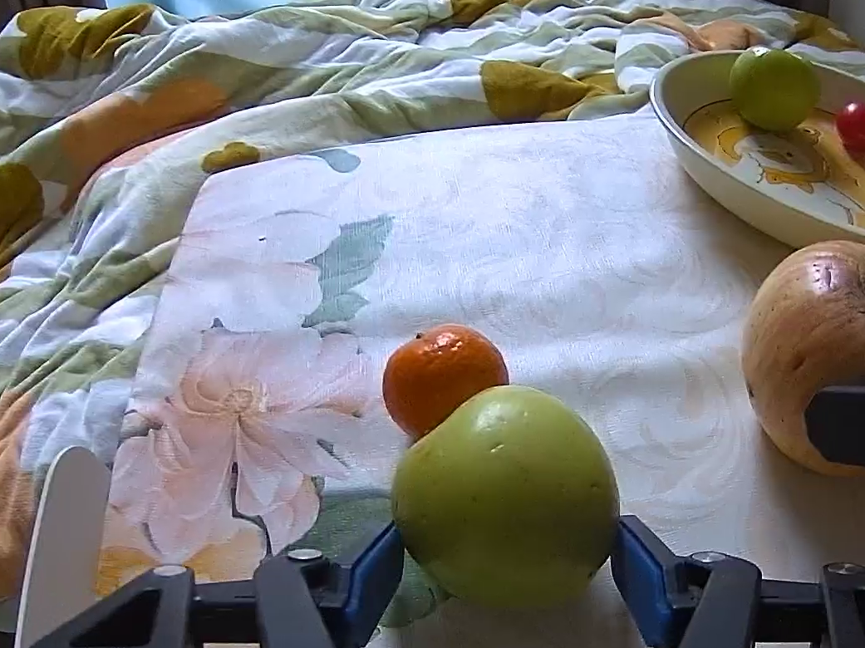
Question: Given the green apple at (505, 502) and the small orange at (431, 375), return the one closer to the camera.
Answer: The green apple.

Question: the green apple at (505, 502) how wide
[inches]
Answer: 1.8 in.

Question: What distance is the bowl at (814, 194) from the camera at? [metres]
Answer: 0.266 m.

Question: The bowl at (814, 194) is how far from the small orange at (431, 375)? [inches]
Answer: 8.6 in.

